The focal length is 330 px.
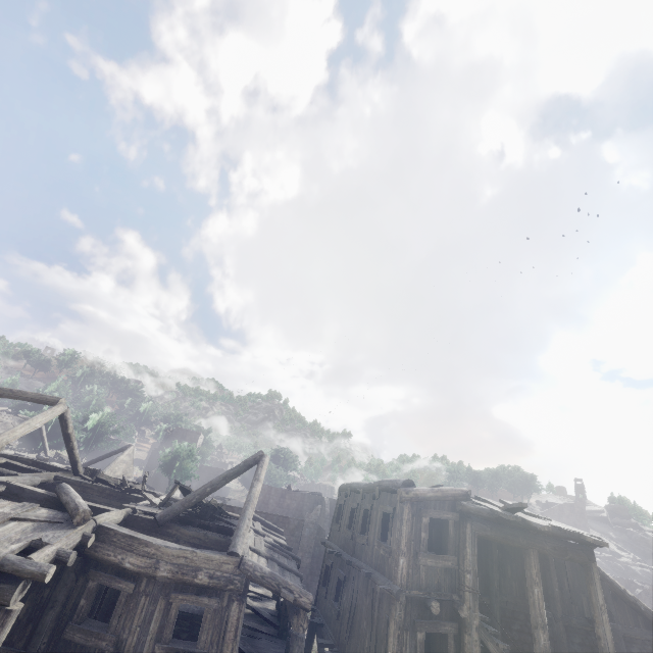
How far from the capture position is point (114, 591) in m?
14.0

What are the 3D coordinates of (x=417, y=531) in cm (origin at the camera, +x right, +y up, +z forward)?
(291, -653, 1042)

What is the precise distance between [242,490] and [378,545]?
76.3 m

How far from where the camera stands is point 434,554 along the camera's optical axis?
10.1 meters

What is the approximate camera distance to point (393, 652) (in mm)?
8812

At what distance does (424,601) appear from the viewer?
31.2ft

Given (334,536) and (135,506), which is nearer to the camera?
(135,506)

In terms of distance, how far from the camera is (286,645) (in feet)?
38.6

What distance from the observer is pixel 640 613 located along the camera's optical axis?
12555mm

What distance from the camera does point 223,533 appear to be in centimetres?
1353

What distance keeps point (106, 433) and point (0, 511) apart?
4211 centimetres

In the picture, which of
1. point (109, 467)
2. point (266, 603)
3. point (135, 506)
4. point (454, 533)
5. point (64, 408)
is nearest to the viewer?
point (454, 533)

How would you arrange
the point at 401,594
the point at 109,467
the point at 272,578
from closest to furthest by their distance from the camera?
the point at 401,594, the point at 272,578, the point at 109,467

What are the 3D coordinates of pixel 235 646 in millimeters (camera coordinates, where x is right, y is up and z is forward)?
(-2524, -8840, 9023)

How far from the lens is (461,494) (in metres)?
11.1

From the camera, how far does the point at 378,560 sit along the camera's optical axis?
1123 centimetres

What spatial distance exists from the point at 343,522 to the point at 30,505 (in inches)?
492

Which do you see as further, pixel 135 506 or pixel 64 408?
pixel 64 408

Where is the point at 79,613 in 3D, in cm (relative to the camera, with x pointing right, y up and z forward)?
(-666, -773, 879)

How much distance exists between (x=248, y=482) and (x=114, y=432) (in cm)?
2570

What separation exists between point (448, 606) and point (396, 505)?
290 centimetres

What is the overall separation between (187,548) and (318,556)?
23.1 meters
